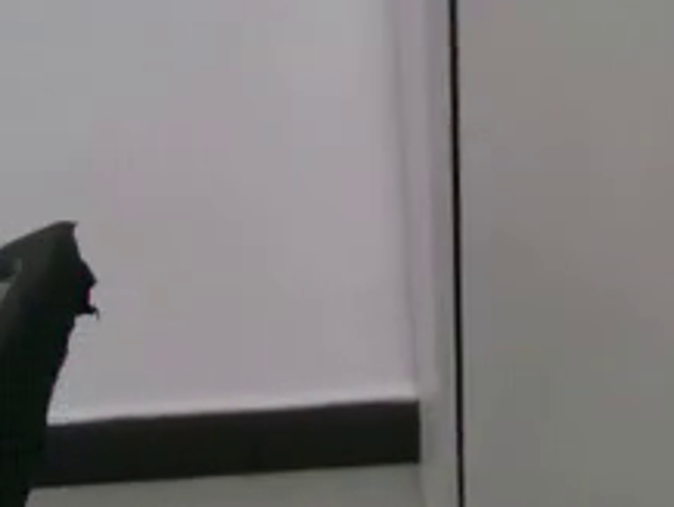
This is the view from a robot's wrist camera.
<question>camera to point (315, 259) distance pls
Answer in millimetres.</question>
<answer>677 millimetres</answer>
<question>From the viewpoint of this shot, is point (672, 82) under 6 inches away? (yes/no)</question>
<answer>no</answer>
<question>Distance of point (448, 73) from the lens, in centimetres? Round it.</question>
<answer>35 centimetres</answer>
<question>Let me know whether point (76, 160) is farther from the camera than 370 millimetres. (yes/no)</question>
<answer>yes</answer>
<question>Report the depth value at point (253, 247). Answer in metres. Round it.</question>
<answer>0.67 metres</answer>
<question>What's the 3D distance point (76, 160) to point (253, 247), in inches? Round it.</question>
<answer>5 inches</answer>
